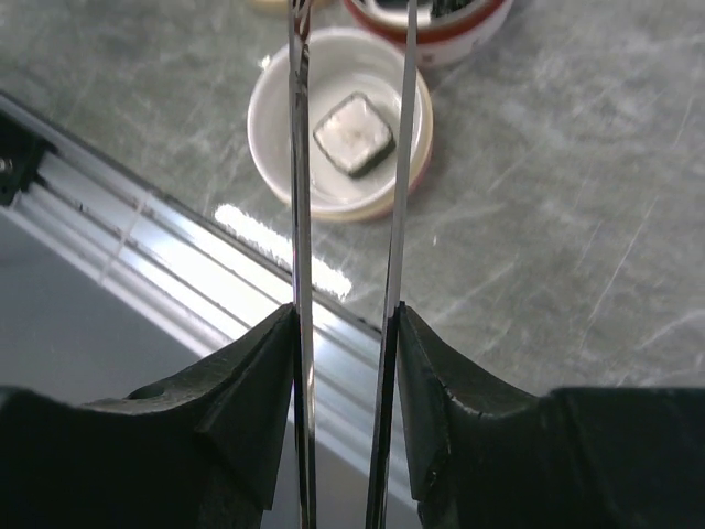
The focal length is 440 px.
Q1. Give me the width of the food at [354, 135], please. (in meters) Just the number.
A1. 0.042

